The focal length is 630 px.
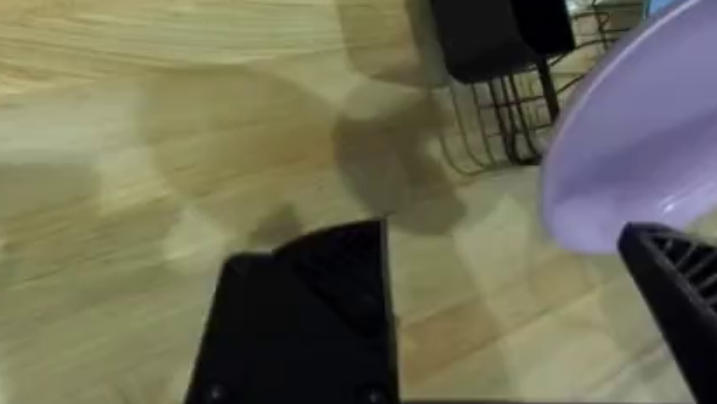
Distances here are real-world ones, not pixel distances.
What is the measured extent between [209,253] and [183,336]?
5.7 centimetres

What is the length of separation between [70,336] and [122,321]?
3.1cm

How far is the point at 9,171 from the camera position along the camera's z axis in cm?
37.7

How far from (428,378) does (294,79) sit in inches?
10.29

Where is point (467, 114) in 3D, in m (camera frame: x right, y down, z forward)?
(0.098, -0.080, 0.569)

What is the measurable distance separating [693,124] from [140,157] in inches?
13.13

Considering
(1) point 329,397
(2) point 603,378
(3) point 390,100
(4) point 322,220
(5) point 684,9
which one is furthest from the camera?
(2) point 603,378

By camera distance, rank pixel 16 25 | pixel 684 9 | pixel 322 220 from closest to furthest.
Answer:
pixel 684 9 → pixel 16 25 → pixel 322 220

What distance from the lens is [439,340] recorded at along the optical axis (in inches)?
20.73

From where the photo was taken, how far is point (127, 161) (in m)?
0.412

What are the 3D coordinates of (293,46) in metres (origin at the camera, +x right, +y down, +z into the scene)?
(-0.050, -0.120, 0.484)

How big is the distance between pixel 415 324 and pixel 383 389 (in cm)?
40.0

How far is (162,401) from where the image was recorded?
40.9cm

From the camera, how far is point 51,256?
38.4 centimetres

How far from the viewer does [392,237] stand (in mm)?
512

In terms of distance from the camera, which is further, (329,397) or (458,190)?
(458,190)

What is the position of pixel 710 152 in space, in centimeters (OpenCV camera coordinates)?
(20.1, -2.8, 35.9)

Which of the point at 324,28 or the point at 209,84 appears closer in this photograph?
the point at 209,84

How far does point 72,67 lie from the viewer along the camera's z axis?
0.400 metres

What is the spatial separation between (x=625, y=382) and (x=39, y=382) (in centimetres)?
53.1

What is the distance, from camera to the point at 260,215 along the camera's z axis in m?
0.456

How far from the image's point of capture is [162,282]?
0.416 metres
